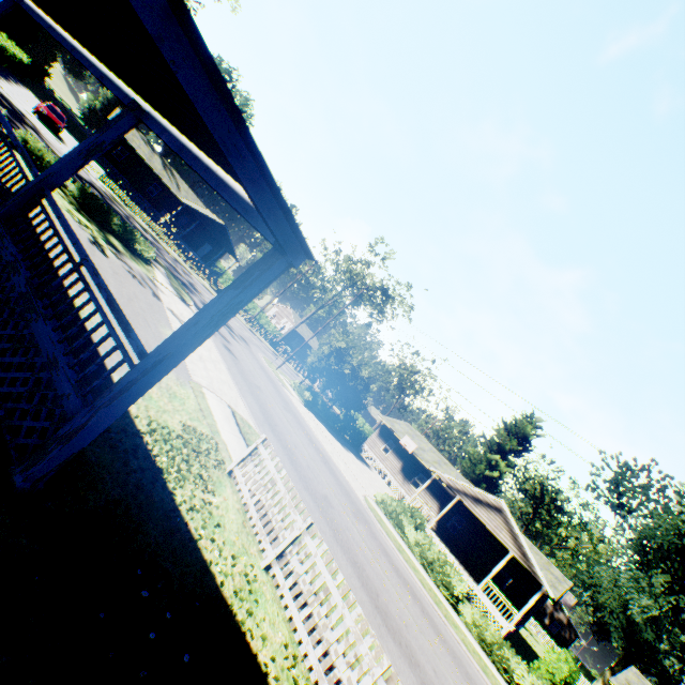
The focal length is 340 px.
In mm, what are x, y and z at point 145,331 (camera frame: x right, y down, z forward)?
(-6509, -370, 11289)

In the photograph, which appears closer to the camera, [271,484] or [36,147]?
[271,484]

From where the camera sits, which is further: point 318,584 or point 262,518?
point 262,518

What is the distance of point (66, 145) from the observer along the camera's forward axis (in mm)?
30359

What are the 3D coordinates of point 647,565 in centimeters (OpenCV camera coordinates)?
(1514, 1110, 1703)

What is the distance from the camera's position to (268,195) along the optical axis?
346 centimetres

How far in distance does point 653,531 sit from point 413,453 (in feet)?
68.3

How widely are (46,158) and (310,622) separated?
21146 millimetres

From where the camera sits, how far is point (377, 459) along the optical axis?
37938 mm

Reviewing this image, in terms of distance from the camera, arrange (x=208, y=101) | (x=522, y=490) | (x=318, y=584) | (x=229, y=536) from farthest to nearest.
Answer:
(x=522, y=490) → (x=229, y=536) → (x=318, y=584) → (x=208, y=101)

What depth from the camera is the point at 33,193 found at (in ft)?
20.4

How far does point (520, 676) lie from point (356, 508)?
394 inches

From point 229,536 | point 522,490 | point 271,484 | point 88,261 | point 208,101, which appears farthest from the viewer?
point 522,490

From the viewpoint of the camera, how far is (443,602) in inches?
668

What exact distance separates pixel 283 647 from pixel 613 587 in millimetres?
80610

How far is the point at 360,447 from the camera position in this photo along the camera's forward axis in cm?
3981

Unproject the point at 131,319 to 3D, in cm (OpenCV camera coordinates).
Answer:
(-682, -74, 1105)

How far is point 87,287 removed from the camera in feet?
16.3

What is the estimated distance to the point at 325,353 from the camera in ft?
102

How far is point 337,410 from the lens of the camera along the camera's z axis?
210 ft

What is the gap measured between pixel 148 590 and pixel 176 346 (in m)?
3.15

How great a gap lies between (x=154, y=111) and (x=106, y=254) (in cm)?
1030

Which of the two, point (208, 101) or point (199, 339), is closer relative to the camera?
point (208, 101)
